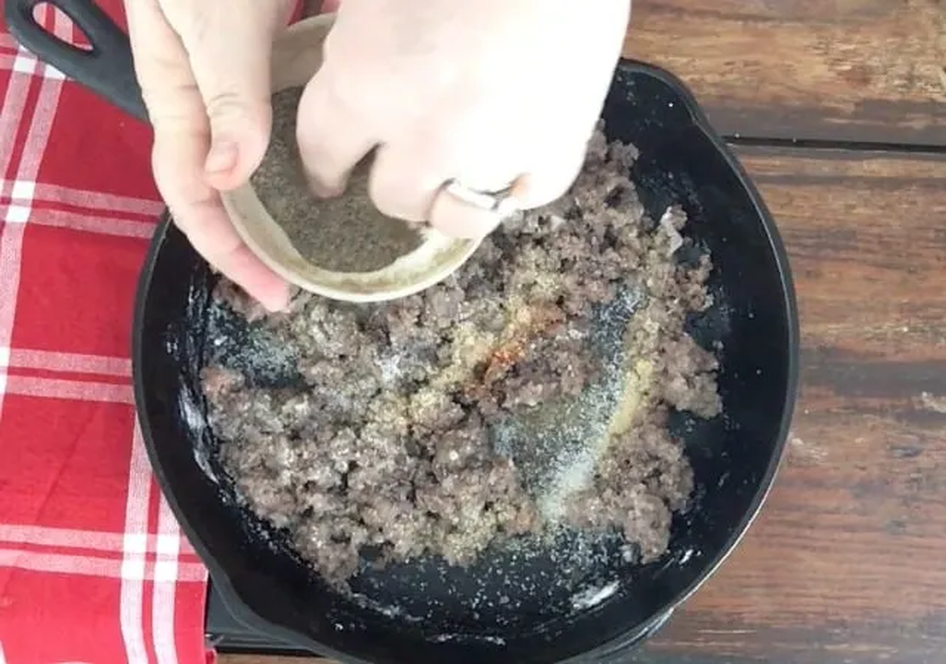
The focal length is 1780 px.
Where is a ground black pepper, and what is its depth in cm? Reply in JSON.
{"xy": [320, 218], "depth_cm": 63.1}
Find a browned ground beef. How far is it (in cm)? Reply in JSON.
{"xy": [475, 380], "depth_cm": 69.7}
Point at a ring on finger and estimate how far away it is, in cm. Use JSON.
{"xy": [487, 198], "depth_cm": 48.2}
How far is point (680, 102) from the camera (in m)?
0.69
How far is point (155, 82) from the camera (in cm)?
60.7
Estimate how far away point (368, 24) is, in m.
0.45
